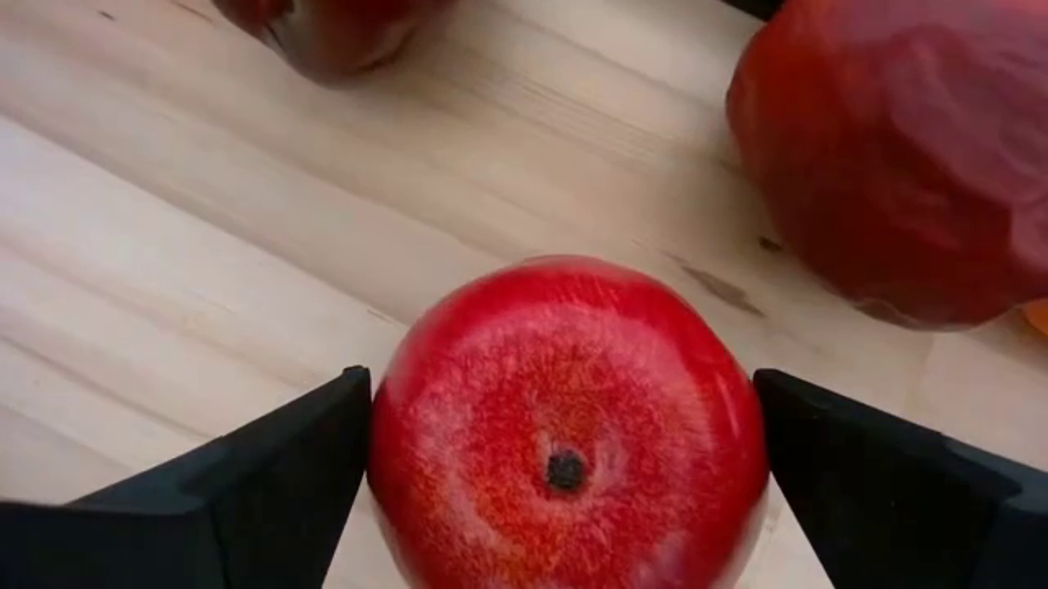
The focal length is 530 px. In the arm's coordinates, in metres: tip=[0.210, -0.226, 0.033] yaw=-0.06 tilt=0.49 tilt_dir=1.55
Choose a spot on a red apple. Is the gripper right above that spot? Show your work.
Red apple: pixel (569, 463)
Going straight down, the gripper lands at: (571, 387)
Error right in the image ≈ -0.002 m
Error up in the image ≈ -0.010 m
Image right, in the arm's axes = (cos(yaw), sin(yaw)) = (cos(-0.06), sin(-0.06)) = (0.998, -0.060)
Image up, in the arm's axes = (-sin(yaw), cos(yaw)) = (0.060, 0.998)
Move = error right × image right + error up × image up = -0.002 × (0.998, -0.060) + (-0.010) × (0.060, 0.998) = (-0.003, -0.010) m
Goal = tip + move = (0.210, -0.226) + (-0.003, -0.010) = (0.207, -0.236) m
Distance to move = √((-0.003)² + (-0.010)²) = 0.010 m
Lined up (within 0.02 m)? 0.010 < 0.02, so yes
